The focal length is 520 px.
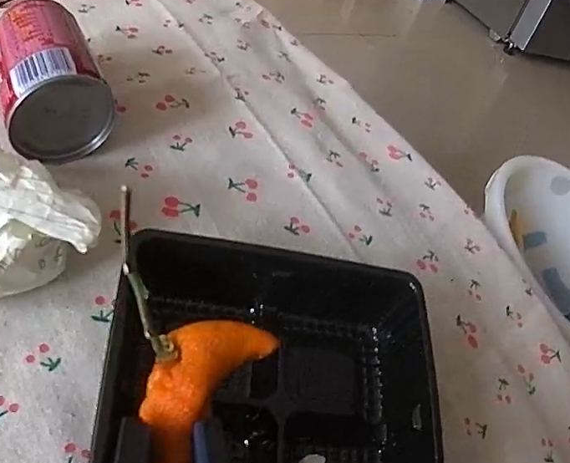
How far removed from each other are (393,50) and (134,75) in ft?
3.34

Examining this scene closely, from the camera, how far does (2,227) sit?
0.493ft

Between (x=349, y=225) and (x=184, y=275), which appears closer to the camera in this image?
(x=184, y=275)

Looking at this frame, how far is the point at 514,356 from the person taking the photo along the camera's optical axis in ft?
0.81

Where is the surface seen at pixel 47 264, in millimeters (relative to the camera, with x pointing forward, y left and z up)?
(171, 85, -11)

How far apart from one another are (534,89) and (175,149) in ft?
4.83

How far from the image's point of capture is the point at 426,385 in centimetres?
17.1

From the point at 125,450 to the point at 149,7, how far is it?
0.32 metres

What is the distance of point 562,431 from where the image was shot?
0.23 m

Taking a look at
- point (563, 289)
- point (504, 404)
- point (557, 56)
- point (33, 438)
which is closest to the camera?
point (33, 438)

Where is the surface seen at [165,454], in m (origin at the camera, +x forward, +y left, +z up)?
(0.103, 0.025, -0.049)

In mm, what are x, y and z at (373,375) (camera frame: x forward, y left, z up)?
(197, -36, -55)

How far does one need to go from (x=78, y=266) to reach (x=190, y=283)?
5.0 cm

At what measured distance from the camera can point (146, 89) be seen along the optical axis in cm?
27.5

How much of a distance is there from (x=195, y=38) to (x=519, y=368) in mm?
277

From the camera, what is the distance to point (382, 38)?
120.0 cm

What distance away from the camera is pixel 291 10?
3.764 feet

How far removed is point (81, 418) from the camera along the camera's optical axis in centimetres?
15.7

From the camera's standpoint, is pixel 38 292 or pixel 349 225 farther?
pixel 349 225

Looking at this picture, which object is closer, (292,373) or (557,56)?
(292,373)

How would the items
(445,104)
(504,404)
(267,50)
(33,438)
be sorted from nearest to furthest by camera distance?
(33,438), (504,404), (267,50), (445,104)

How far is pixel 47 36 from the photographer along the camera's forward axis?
0.682 ft

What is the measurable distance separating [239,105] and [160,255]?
0.14 meters
